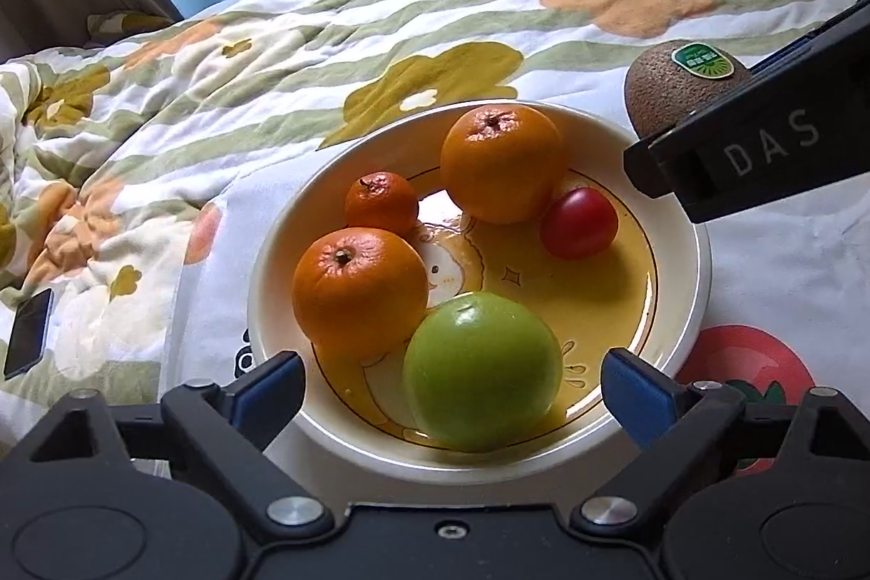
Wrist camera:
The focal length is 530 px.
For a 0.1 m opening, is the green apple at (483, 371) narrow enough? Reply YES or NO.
YES

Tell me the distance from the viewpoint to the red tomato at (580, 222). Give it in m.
0.224 m

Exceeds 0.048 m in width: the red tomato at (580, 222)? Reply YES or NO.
NO

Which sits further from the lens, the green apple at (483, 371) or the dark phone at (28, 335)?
The dark phone

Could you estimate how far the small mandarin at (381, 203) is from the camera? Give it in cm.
24.8 cm

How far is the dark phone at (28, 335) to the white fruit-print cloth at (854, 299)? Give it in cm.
83.8 cm

